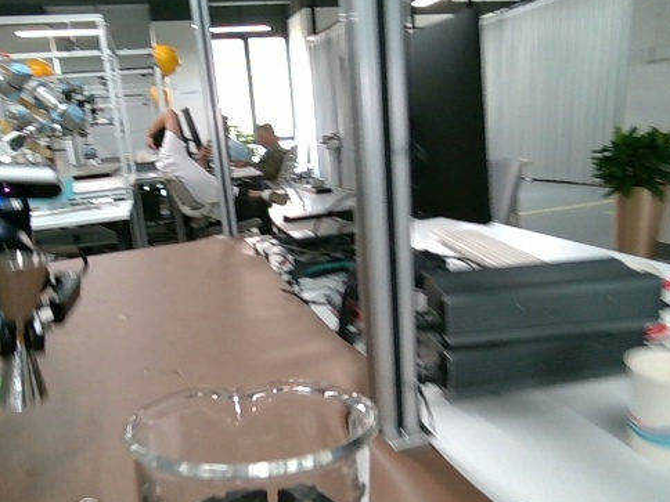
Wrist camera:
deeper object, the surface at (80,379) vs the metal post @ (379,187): surface at (80,379)
